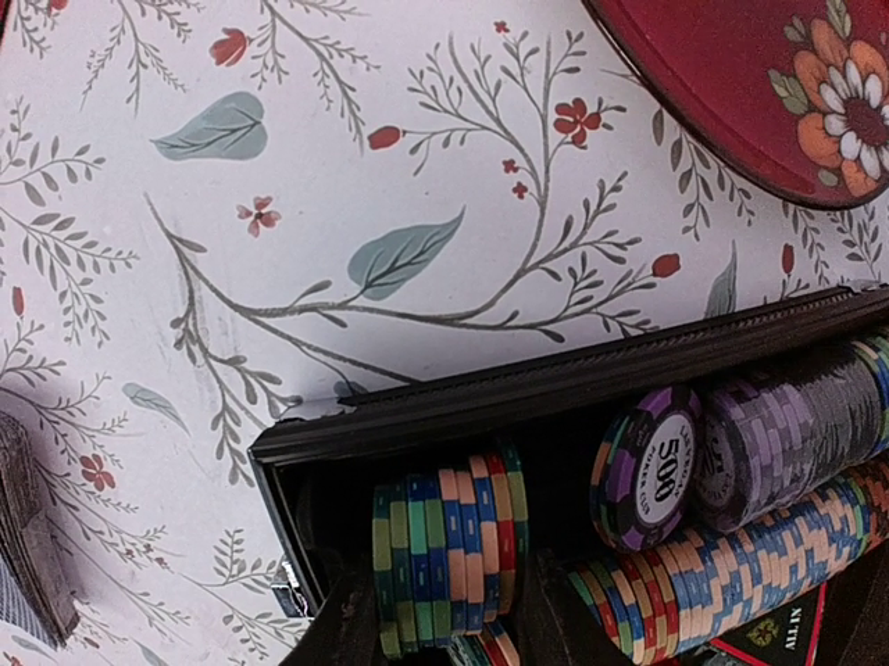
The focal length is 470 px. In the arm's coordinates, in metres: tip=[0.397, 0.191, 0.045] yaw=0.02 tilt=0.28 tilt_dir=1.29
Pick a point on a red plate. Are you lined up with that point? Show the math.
Red plate: pixel (779, 83)
Spot straight below the gripper: (452, 572)
Offset right in the image ~ 0.108 m
Offset up in the image ~ 0.122 m
Image right, in the arm's axes = (cos(yaw), sin(yaw)) = (cos(0.02), sin(0.02)) = (1.000, 0.020)
Image up, in the arm's axes = (-sin(yaw), cos(yaw)) = (-0.020, 1.000)
Move = offset right * image right + offset up * image up = 0.108 * (1.000, 0.020) + 0.122 * (-0.020, 1.000) = (0.106, 0.124) m
New position = tip + move = (0.397, 0.191) + (0.106, 0.124) = (0.503, 0.315) m
Length of the move = sqrt(0.106**2 + 0.124**2) = 0.163 m
Lined up (within 0.02 m)? 0.163 >= 0.02, so no
